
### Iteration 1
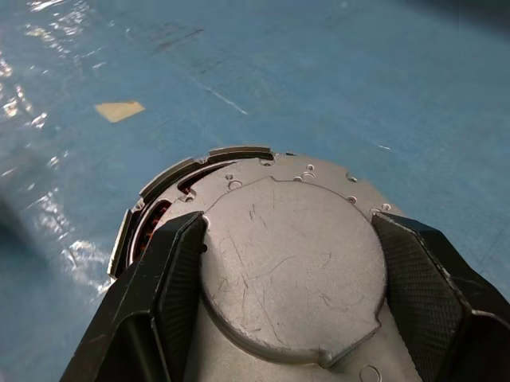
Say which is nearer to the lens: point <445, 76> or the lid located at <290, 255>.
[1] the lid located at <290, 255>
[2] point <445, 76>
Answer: 1
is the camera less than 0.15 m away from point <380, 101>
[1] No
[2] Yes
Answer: 1
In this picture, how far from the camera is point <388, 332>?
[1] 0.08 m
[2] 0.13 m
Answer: 1
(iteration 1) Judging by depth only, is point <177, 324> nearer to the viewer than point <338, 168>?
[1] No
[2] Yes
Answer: 2

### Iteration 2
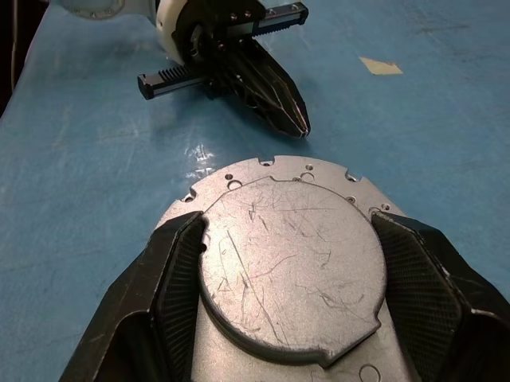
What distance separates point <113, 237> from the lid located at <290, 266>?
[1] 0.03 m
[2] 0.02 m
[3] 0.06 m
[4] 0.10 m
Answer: 4
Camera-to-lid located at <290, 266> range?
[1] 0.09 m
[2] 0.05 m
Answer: 1
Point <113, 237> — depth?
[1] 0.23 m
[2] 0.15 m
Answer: 2

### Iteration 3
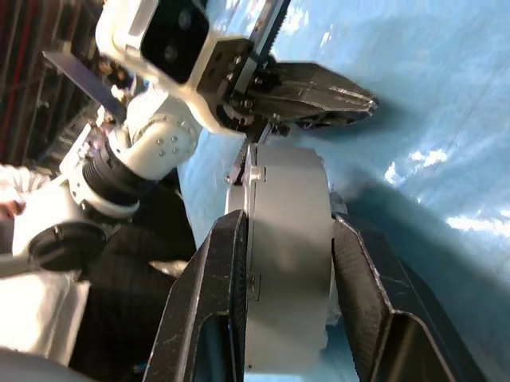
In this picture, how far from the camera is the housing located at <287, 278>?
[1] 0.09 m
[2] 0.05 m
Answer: 1
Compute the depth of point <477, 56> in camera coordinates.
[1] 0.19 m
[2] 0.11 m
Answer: 2
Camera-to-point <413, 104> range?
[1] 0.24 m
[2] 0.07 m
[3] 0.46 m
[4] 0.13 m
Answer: 4
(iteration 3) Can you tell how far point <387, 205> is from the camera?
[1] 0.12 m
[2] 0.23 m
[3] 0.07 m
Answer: 1
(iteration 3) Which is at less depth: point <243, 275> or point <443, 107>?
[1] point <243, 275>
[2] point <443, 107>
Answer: 1
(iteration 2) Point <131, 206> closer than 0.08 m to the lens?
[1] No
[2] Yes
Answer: 1
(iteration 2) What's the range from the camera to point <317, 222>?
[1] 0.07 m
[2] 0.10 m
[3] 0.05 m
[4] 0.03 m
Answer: 2
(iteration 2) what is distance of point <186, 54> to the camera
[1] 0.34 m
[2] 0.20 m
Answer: 2
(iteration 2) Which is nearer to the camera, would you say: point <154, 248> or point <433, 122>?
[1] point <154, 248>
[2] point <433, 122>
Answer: 1
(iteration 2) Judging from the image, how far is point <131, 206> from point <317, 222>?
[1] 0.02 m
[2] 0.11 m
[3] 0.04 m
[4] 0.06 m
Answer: 2
